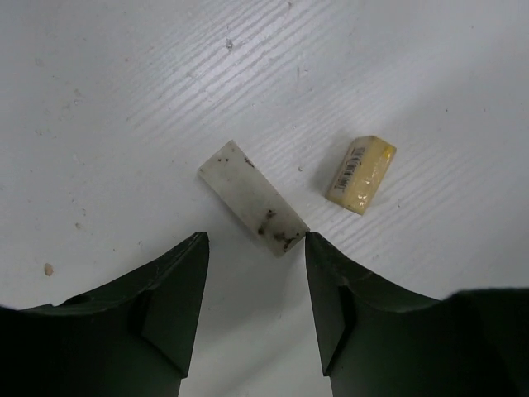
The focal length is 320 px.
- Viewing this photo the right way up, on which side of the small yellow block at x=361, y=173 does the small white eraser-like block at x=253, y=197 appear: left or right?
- Left
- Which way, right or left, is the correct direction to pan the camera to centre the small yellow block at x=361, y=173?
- Right
